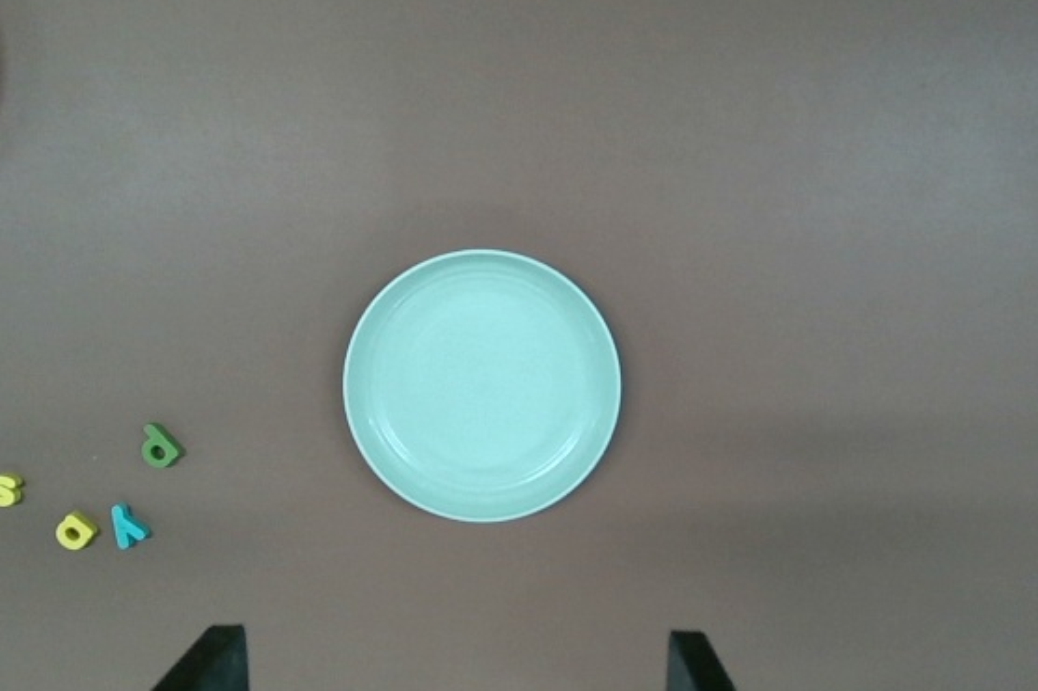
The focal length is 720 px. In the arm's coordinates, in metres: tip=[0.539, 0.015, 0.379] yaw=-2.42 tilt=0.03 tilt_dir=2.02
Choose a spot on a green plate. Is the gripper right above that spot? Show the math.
Green plate: pixel (483, 380)
Where the gripper would land: (495, 394)
Error right in the picture ≈ -0.008 m
Error up in the picture ≈ 0.010 m
Picture right, in the arm's axes = (cos(yaw), sin(yaw)) = (cos(-2.42), sin(-2.42)) = (-0.751, -0.661)
Picture up, in the arm's axes = (-sin(yaw), cos(yaw)) = (0.661, -0.751)
Move = error right × picture right + error up × picture up = -0.008 × (-0.751, -0.661) + 0.010 × (0.661, -0.751) = (0.013, -0.002) m
Target = tip + move = (0.539, 0.015) + (0.013, -0.002) = (0.552, 0.013) m
Length of the move = √(0.013² + (-0.002)²) = 0.013 m
Lined up (within 0.02 m)? 0.013 < 0.02, so yes
